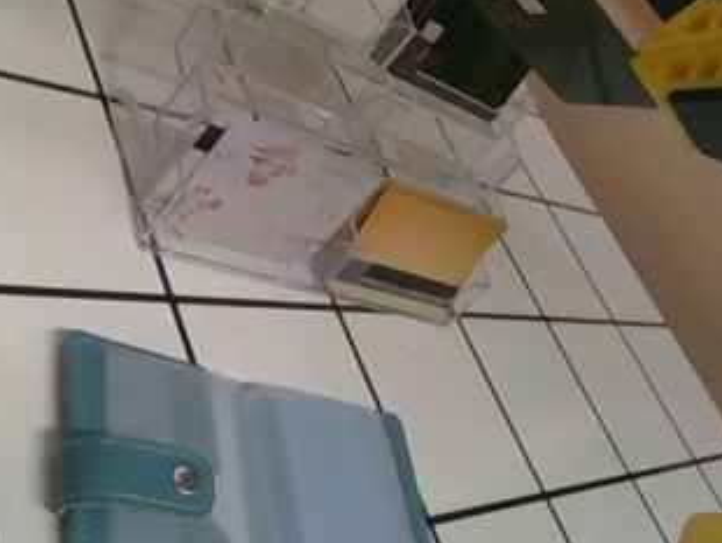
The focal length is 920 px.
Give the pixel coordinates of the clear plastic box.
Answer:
[271, 87]

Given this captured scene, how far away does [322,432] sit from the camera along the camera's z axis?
34.5 cm

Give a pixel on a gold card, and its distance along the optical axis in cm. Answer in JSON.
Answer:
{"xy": [415, 241], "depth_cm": 43.6}

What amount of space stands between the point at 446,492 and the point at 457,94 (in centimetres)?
18.4

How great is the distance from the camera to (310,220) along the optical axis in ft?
1.314

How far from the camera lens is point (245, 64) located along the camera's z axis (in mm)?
358

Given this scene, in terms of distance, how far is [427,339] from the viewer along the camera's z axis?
0.469 metres

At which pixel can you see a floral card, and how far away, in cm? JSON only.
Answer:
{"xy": [245, 196], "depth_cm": 37.2}

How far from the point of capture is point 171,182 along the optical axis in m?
0.350

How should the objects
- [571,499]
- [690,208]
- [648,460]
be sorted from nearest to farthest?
[571,499] < [648,460] < [690,208]

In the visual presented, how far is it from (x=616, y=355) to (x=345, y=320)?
26.7 cm

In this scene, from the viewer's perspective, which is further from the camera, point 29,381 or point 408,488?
point 408,488

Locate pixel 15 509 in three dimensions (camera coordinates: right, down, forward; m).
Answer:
(-0.097, 0.067, 0.251)

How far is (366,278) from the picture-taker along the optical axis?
1.416 feet

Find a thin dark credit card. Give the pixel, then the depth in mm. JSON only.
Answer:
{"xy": [555, 43], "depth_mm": 393}

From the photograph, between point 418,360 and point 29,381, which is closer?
point 29,381

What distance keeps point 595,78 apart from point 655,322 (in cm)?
36.2

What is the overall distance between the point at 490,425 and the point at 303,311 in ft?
0.393

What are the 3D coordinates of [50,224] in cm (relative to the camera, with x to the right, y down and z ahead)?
(-11.2, -1.7, 31.9)

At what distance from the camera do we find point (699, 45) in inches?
13.13

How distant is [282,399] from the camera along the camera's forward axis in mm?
342
